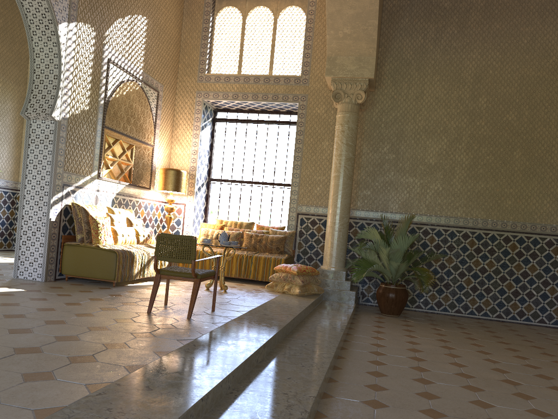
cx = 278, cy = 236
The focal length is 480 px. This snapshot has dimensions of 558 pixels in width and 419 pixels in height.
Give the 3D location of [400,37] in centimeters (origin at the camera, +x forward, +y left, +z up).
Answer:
(1278, -323, 525)

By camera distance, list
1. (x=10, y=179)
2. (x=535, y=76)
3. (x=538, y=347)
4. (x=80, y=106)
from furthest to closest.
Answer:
(x=10, y=179) → (x=535, y=76) → (x=80, y=106) → (x=538, y=347)

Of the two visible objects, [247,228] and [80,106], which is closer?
[80,106]

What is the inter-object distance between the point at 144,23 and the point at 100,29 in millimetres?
1981

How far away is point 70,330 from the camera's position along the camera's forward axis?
18.6 ft

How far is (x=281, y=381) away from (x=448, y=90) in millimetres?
10107

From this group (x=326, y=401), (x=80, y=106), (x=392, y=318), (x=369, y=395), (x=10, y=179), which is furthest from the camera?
(x=10, y=179)

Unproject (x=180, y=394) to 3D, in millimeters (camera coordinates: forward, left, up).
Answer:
(3921, 799, -1284)

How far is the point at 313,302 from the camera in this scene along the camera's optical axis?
397 inches

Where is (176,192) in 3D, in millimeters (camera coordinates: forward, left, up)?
(13639, 2904, 1247)

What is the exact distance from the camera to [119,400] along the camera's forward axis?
12.1ft

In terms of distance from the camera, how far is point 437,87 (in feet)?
41.3

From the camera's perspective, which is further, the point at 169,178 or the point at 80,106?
the point at 169,178

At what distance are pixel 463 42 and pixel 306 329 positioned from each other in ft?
29.5

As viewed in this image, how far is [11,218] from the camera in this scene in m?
15.1

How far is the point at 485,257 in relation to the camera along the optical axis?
12.3 metres

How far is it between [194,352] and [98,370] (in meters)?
1.16

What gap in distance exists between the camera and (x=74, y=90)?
9.66 m

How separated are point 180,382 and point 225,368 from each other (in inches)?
25.4

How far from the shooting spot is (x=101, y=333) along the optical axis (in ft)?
18.6

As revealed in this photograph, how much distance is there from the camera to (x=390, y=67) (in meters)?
12.8

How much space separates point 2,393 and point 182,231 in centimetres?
1055

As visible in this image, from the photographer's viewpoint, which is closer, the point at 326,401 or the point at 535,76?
the point at 326,401
